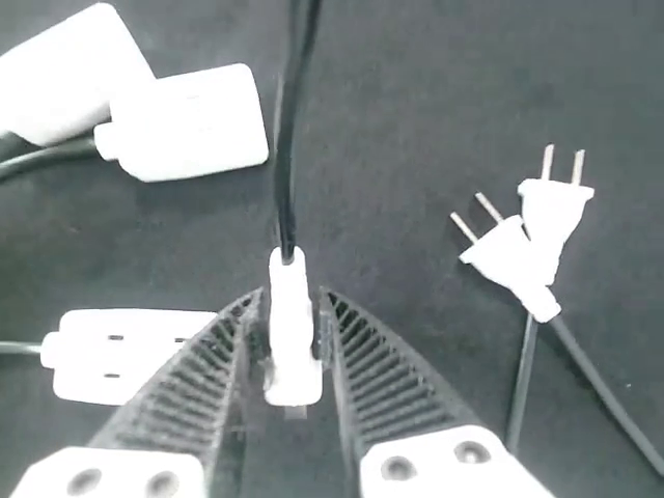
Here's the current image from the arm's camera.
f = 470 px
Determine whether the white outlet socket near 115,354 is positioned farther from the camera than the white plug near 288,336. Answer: yes
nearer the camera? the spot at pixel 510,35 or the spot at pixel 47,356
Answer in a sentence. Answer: Weighing the spot at pixel 510,35 against the spot at pixel 47,356 for camera distance, the nearer is the spot at pixel 47,356.
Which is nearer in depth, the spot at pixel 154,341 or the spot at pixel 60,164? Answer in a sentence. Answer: In this photo, of the spot at pixel 154,341 and the spot at pixel 60,164, the one closer to the camera is the spot at pixel 154,341.
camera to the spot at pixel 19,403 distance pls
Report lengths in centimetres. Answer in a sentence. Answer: The image puts the spot at pixel 19,403 at a depth of 16.3cm.
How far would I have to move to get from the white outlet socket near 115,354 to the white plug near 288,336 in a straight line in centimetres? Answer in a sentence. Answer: distance from the white outlet socket near 115,354 to the white plug near 288,336 is roughly 6.5cm
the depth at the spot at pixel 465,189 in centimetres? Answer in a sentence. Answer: The spot at pixel 465,189 appears at a camera distance of 18.7cm.
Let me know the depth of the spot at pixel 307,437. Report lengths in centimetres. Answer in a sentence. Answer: From the lens, the spot at pixel 307,437 is about 16.9cm away.
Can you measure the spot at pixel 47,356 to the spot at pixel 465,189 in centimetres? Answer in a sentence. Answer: The distance separating the spot at pixel 47,356 and the spot at pixel 465,189 is roughly 16.0cm.
